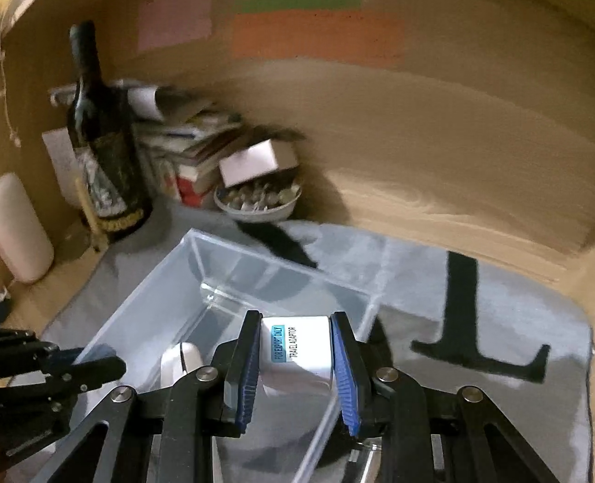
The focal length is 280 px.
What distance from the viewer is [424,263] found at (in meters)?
0.303

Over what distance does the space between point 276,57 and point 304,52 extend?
37 millimetres

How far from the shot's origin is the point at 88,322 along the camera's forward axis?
9.21 inches

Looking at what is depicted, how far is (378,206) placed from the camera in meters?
0.363

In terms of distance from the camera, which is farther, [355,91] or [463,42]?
[355,91]

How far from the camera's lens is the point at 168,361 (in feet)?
0.566

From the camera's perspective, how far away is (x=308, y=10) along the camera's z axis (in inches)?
9.45

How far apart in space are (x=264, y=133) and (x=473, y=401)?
0.329 meters

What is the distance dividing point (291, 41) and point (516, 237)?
37.4 cm

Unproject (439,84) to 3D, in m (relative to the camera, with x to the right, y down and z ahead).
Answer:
(0.152, -0.169, 0.243)

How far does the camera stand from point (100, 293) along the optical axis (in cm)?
26.4

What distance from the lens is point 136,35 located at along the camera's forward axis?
314 mm

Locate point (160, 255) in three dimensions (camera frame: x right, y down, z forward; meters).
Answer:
(-0.161, 0.015, 0.308)

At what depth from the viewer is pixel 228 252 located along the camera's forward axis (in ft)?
0.725

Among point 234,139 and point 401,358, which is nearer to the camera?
point 401,358

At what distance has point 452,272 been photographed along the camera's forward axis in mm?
291

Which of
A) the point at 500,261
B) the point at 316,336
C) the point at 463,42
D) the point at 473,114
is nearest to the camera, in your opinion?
the point at 316,336

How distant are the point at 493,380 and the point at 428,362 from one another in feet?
0.240

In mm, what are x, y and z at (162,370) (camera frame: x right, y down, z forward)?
(-95, 90, 168)

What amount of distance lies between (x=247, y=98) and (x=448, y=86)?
0.247 metres

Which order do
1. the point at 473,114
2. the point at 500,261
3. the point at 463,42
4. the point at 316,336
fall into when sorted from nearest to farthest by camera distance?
the point at 316,336, the point at 463,42, the point at 473,114, the point at 500,261

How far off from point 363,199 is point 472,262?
0.163m
